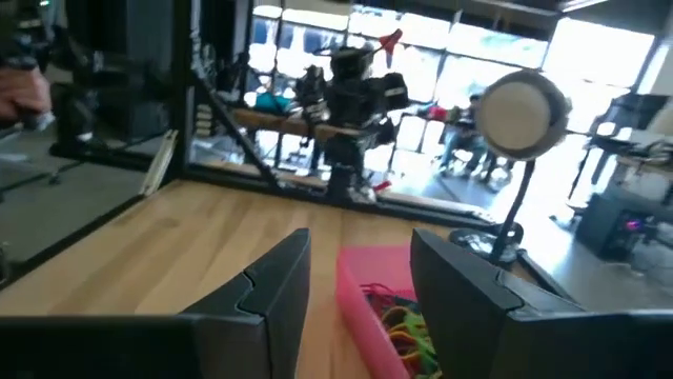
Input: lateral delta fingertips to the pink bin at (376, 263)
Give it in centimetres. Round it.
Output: 5 cm right.
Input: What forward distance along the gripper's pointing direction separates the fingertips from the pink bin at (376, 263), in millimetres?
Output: 320 mm.
